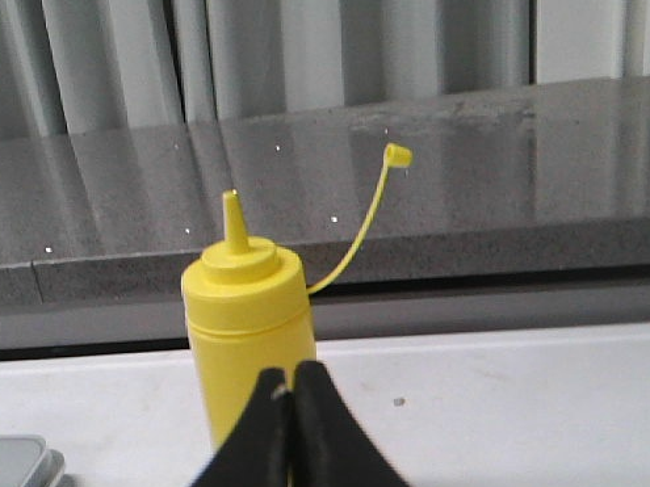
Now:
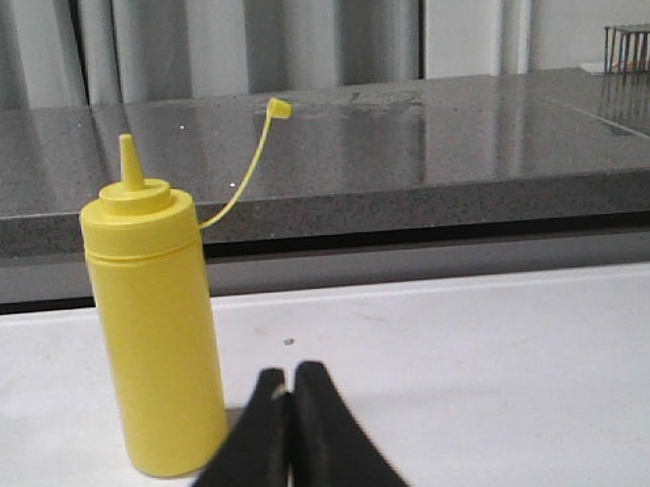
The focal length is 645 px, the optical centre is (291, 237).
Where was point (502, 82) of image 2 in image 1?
[625, 86]
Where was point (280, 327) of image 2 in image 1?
[388, 383]
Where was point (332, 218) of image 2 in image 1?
[446, 259]
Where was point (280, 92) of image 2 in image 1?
[377, 104]
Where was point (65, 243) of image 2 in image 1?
[164, 284]
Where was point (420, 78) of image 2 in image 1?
[531, 82]
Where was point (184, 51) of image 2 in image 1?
[278, 62]
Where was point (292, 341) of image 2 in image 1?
[402, 402]
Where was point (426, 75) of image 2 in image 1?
[537, 78]
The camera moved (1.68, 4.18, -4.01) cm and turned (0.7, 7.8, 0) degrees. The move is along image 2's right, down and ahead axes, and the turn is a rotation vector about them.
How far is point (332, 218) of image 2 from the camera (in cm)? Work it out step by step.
Match in image 1: (446, 259)
Lens distortion: small
With the camera's turn undone = (446, 259) rotated by (-0.7, -7.8, 0) degrees = (356, 266)
Shift in y = 266 - 218 = 48 px
Pixels from centre = 266 - 237 = 29 px
Depth = (focal length * move down - pixels from centre * move ahead) / shift = (645 * 4.18 - 29 * (-4.01)) / 48 = (2696.1 - (-116.29)) / 48 = 2812.39 / 48 = 58.6 cm
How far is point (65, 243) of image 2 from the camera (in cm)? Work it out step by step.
Match in image 1: (164, 284)
Lens distortion: small
With the camera's turn undone = (164, 284) rotated by (-0.7, -7.8, 0) degrees = (69, 294)
Shift in y = 294 - 243 = 51 px
Pixels from centre = 294 - 237 = 57 px
Depth = (focal length * move down - pixels from centre * move ahead) / shift = (645 * 4.18 - 57 * (-4.01)) / 51 = (2696.1 - (-228.57)) / 51 = 2924.67 / 51 = 57.3 cm
